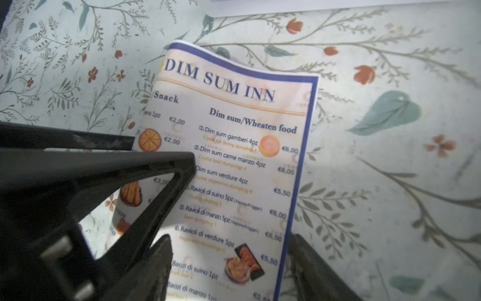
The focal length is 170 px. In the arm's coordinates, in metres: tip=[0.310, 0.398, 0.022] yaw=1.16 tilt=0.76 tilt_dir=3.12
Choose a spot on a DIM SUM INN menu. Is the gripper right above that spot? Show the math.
DIM SUM INN menu: pixel (224, 111)
Spot straight below the gripper: (240, 238)
Offset right in the picture ≈ -0.011 m
Offset up in the picture ≈ 0.080 m
Picture right, in the arm's axes = (cos(yaw), sin(yaw)) = (cos(1.16), sin(1.16)) = (0.399, 0.917)
Picture up, in the arm's axes = (-sin(yaw), cos(yaw)) = (-0.917, 0.399)
Move = offset right × picture right + offset up × picture up = -0.011 × (0.399, 0.917) + 0.080 × (-0.917, 0.399) = (-0.078, 0.022) m
New position = tip + move = (0.310, 0.398) + (-0.078, 0.022) = (0.232, 0.420) m
Length of the move = √((-0.078)² + 0.022²) = 0.081 m
Lined up (within 0.02 m)? 0.081 ≥ 0.02, so no
